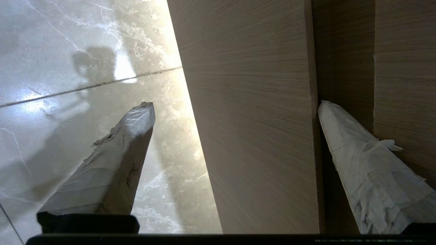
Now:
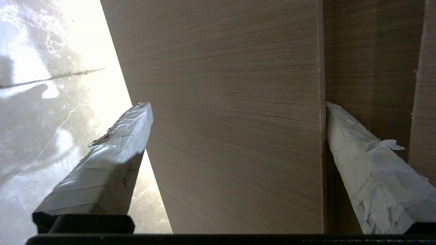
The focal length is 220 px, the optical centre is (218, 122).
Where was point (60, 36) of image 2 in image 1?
[144, 42]
